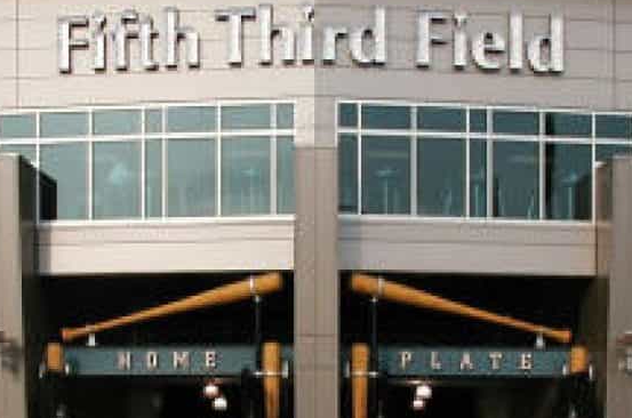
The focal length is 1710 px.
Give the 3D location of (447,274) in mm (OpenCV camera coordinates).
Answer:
(2521, 1261, 32710)

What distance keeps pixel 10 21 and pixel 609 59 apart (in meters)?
11.7

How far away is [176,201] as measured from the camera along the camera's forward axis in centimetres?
3253

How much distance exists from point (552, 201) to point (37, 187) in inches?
390

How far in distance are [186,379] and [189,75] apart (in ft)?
22.0

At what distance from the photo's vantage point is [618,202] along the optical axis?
3188 cm

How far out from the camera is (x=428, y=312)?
35.5 metres

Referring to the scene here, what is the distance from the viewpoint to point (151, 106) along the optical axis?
32676mm

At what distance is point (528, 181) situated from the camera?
3289 cm

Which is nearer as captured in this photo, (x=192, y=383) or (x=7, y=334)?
(x=7, y=334)

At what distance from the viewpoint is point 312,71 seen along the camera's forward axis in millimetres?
32092

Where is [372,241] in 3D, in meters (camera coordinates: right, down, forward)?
(1.05, 0.61, 31.92)

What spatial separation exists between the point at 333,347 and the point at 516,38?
703 cm

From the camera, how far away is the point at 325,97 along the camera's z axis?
32.0 m

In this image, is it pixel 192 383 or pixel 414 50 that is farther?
pixel 192 383

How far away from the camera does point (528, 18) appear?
3295cm

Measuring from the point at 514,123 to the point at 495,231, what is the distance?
213cm

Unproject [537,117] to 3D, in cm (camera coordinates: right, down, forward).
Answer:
(427, -177, 3287)

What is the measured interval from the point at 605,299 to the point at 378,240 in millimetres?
4431

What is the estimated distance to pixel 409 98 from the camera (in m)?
32.4

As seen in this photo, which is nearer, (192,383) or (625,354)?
(625,354)
